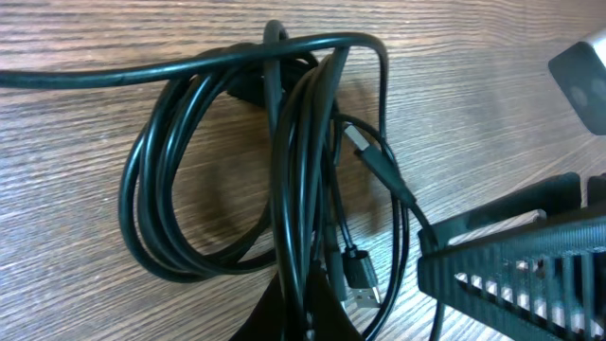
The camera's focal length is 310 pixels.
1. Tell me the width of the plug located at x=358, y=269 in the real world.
13 mm
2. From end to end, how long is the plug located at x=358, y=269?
29 mm
